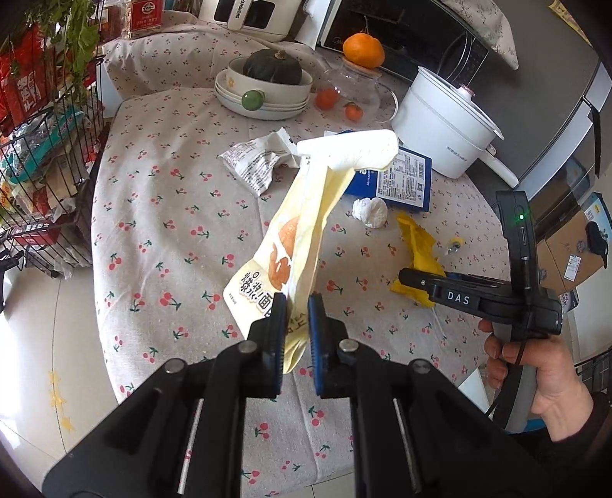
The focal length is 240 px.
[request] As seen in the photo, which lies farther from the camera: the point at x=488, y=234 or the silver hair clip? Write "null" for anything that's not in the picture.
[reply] null
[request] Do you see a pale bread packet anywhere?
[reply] Yes
